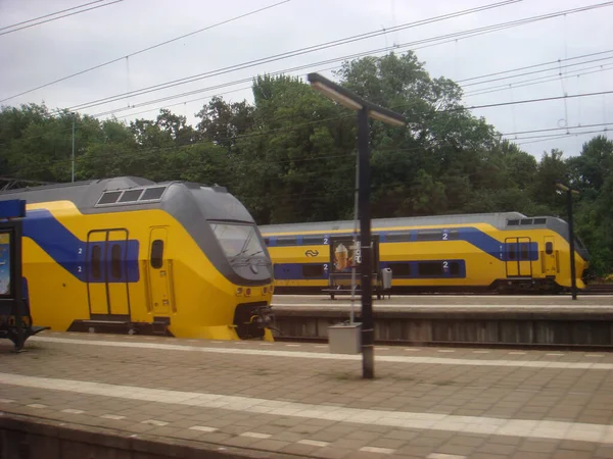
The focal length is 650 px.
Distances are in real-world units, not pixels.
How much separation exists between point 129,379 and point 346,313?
10370mm

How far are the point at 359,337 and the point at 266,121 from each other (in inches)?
1602

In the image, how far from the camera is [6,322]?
11867mm

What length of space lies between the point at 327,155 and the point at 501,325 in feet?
82.7

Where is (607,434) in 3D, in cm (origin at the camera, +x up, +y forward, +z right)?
(-179, 569, 263)

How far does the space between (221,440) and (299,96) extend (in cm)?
4274

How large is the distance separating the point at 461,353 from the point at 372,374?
278 cm

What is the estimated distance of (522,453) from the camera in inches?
204

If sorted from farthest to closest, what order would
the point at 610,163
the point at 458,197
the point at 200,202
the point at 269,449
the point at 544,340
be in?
1. the point at 610,163
2. the point at 458,197
3. the point at 544,340
4. the point at 200,202
5. the point at 269,449

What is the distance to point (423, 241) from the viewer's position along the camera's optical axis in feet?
98.5

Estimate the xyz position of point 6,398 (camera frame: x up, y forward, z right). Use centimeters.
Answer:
(-206, 793, -366)

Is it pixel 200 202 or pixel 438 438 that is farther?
pixel 200 202

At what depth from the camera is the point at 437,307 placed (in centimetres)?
2084

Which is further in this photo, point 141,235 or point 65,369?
point 141,235

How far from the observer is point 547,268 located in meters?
28.0

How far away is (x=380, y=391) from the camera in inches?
310

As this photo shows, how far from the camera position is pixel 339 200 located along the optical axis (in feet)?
140

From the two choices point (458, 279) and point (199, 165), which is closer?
point (458, 279)

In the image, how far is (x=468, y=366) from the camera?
9.50 m

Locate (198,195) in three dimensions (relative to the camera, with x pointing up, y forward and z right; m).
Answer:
(0.75, 14.23, -2.36)

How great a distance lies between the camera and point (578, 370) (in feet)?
29.4

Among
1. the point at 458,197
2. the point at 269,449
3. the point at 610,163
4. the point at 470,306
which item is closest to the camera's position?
the point at 269,449

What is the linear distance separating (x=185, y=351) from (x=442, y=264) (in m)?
20.1
